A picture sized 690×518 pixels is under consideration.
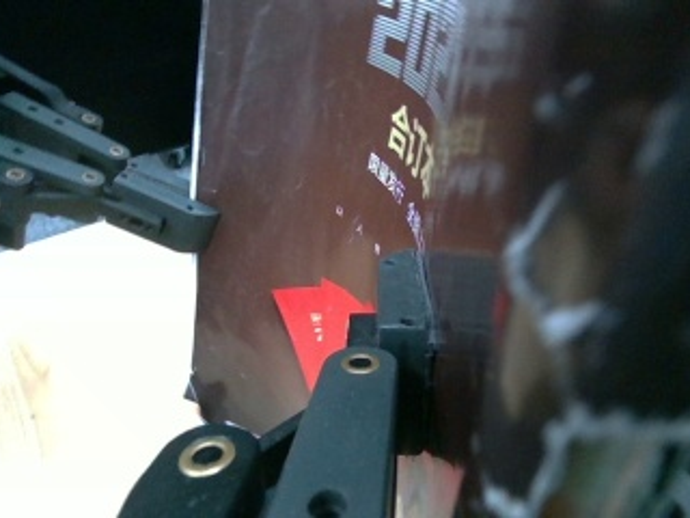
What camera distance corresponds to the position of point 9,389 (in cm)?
29.6

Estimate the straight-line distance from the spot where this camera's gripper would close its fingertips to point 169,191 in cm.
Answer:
12.6

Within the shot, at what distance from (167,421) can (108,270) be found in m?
0.148

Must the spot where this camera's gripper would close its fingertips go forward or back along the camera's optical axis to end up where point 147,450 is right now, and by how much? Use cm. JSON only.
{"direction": "forward", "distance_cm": 15.3}

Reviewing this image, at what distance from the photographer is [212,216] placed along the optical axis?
197 mm

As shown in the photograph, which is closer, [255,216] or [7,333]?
[255,216]

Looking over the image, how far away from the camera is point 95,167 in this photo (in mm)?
201

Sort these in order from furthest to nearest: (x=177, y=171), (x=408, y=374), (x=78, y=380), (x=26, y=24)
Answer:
(x=177, y=171)
(x=26, y=24)
(x=78, y=380)
(x=408, y=374)

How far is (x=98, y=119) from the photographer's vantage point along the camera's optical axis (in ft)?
0.692

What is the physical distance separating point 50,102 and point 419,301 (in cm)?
19.0

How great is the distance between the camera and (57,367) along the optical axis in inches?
12.06

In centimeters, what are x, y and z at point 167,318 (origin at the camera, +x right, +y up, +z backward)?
(-12.1, -4.1, -33.4)

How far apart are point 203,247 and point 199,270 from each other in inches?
0.68

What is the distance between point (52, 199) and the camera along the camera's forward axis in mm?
175

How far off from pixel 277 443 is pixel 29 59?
4.438ft

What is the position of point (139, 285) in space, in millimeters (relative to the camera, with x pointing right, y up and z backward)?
(-150, -20, -358)

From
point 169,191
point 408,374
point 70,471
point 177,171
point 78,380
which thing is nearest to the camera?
point 408,374

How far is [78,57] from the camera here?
117.8 cm

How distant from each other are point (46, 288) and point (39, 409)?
106 mm

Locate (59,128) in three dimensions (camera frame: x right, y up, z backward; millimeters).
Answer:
(-112, 52, -195)

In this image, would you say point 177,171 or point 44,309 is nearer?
point 44,309

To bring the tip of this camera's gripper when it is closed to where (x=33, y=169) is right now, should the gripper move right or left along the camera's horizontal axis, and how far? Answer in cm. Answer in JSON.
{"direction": "left", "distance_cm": 12.7}

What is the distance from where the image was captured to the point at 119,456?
10.32 inches

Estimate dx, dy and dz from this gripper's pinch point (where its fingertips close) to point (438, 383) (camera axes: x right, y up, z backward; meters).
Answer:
(-0.003, -0.015, 0.030)

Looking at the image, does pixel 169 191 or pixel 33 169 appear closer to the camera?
pixel 33 169

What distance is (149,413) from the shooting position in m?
0.281

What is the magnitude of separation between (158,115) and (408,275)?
146.6 centimetres
